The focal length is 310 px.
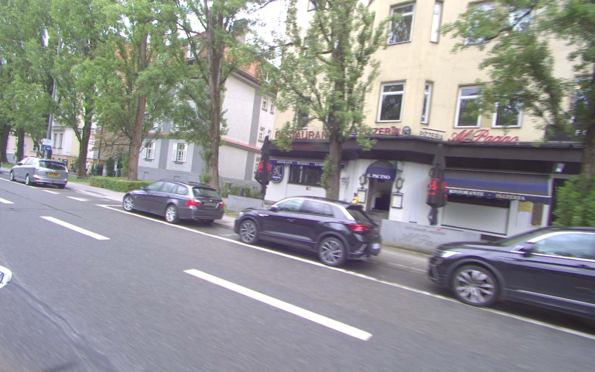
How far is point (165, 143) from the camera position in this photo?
31586 mm

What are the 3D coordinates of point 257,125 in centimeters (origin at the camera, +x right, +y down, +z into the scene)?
(-451, -725, 3340)

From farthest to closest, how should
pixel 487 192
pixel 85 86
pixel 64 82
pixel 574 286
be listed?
pixel 64 82 > pixel 85 86 > pixel 487 192 > pixel 574 286

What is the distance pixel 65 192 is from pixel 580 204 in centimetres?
2199

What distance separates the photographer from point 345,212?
23.8 feet

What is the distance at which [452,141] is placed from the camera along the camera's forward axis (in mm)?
15924

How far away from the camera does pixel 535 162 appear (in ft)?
46.7

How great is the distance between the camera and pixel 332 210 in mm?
7356

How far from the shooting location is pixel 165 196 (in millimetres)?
10668

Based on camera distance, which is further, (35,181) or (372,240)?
(35,181)

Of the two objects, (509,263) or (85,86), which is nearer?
(509,263)

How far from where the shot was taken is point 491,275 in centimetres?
548

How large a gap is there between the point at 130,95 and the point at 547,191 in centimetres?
2415

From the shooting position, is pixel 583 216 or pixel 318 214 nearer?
pixel 318 214

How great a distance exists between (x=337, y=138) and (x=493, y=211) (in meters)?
9.02

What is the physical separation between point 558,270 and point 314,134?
54.3 feet

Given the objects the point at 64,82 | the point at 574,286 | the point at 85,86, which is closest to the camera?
the point at 574,286

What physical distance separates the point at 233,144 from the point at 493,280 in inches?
1101

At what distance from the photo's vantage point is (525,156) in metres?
13.7

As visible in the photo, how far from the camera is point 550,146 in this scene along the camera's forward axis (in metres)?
13.2

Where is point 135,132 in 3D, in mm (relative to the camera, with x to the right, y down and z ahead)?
(-11694, -4267, 21949)

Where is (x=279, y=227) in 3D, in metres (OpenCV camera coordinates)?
(-0.50, 0.82, 7.99)

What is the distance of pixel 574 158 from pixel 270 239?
1344 cm
